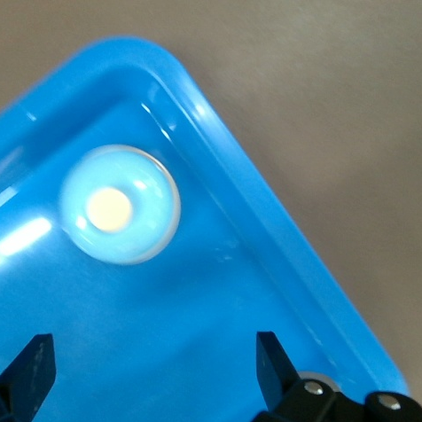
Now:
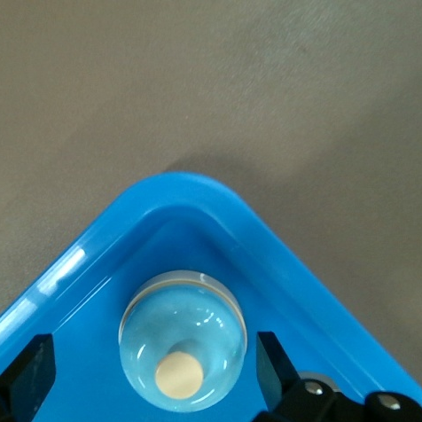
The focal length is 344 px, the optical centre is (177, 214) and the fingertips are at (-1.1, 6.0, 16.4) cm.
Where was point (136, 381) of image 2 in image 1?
[70, 220]
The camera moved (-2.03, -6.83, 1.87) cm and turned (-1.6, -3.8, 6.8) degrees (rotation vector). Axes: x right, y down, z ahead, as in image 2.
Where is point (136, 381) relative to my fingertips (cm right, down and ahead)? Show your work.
Match in image 1: (70, 220)
Lens distortion: small
Corrected for the turn = (70, 220) rotated by (1.6, 3.8, -6.8) degrees = (95, 221)
Disparity in y = 221 − 381 = -160 px
Pixels from centre = 221 − 214 = 7 px
Depth = (focal length × move down − pixels from centre × move ahead) / disparity = (344 × (-6.83) − 7 × 1.87) / (-160) = (-2349.52 − 13.09) / (-160) = -2362.61 / (-160) = 14.8 cm
Right of the camera = (x − centre x) × depth / focal length = (136 − 177) × 14.8 / 344 = -1.8 cm
Down from the camera = (y − centre y) × depth / focal length = (381 − 214) × 14.8 / 344 = 7.2 cm
Offset = (right, down, depth) − fingertips = (-1.8, 7.2, 14.8) − (-1.1, 6.0, 16.4) = (-0.7, 1.2, -1.6) cm
Would closing now pinch that exact spot? maybe
